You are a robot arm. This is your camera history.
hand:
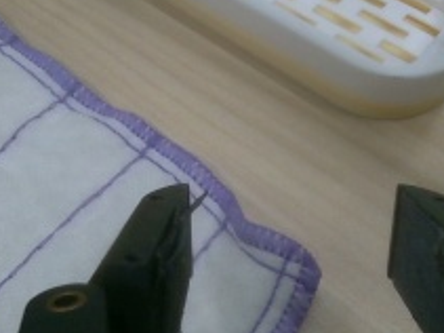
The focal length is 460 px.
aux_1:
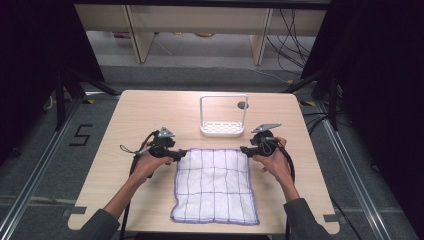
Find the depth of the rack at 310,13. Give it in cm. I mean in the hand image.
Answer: 18.7 cm
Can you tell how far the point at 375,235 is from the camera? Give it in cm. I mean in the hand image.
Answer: 15.2 cm
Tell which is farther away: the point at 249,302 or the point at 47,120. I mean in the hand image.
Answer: the point at 47,120
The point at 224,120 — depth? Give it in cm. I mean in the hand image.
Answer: 18.1 cm
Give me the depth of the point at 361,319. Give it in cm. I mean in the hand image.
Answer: 13.9 cm
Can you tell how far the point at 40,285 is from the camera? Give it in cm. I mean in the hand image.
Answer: 15.5 cm
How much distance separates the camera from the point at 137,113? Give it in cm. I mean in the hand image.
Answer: 18.7 cm
